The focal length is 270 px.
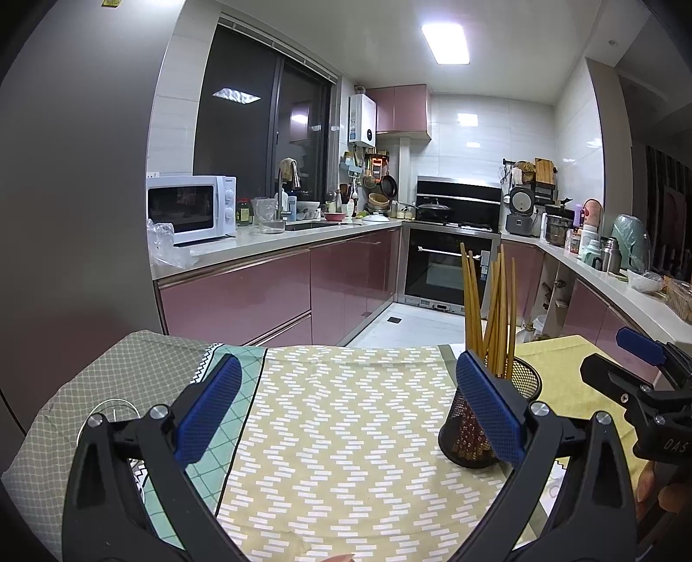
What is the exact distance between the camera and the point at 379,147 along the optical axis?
109.72 inches

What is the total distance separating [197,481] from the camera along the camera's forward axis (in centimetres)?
16.7

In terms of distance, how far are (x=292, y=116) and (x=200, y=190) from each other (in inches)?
56.11

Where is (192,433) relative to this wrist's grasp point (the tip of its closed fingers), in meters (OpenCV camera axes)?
(-0.050, 0.015, -0.066)

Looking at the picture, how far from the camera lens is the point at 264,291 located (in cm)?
99.5

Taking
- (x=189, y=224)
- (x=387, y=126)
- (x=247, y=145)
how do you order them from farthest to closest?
(x=387, y=126) > (x=247, y=145) > (x=189, y=224)

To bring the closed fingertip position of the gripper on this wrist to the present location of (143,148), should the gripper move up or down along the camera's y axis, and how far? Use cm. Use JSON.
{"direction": "up", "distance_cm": 32.6}

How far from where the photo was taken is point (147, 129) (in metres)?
0.40

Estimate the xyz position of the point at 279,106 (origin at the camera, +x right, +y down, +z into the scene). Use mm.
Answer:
(-535, -1321, 1688)

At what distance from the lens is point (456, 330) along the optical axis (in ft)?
6.74

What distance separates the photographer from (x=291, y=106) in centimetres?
181.6

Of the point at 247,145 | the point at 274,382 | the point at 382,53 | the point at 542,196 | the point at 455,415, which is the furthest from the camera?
the point at 542,196

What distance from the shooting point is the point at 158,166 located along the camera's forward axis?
3.073ft

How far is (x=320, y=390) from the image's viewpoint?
1.068 ft

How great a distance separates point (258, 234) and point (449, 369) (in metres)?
1.02

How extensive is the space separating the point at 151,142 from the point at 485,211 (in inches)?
106.71

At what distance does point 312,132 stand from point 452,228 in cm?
152.3

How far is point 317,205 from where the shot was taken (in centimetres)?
202.8

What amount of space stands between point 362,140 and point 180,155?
1796 millimetres

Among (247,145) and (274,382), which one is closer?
(274,382)

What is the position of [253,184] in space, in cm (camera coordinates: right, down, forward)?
(-64.8, -64.4, 165.6)

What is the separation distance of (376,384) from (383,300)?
200.6 cm

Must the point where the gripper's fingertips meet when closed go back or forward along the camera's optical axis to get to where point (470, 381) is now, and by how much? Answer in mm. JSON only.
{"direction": "back", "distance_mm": 36}

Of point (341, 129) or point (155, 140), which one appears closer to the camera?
point (155, 140)

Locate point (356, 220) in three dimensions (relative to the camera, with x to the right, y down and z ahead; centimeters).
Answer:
(6.6, -48.4, 218.6)

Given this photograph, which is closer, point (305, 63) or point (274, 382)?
point (274, 382)

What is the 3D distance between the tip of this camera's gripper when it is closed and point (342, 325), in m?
1.56
